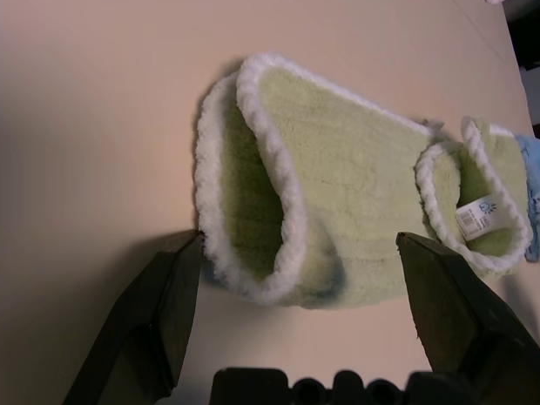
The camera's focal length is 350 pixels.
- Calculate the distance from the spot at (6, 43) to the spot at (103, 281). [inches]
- Approx. 3 inches.
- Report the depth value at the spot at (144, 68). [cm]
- Approx. 12 centimeters.
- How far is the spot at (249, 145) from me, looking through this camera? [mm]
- Approx. 145 millimeters.
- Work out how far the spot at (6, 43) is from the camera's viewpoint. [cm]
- Approx. 10 centimeters.
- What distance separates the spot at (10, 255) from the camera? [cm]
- Approx. 9 centimeters.
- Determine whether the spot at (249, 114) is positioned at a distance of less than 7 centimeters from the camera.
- No.
